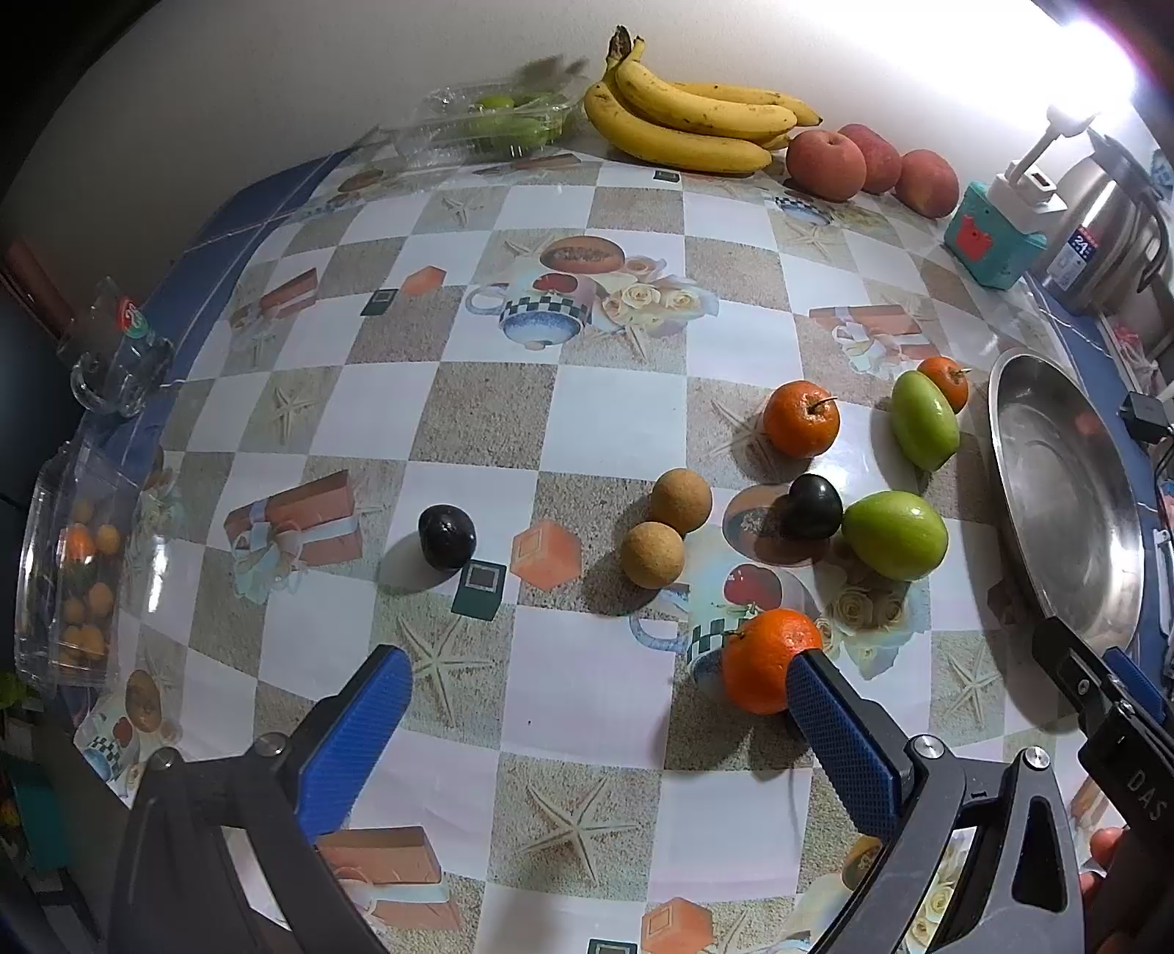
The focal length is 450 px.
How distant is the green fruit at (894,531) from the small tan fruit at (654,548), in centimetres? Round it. 10 cm.
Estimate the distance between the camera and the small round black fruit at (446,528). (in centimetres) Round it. 17 cm.
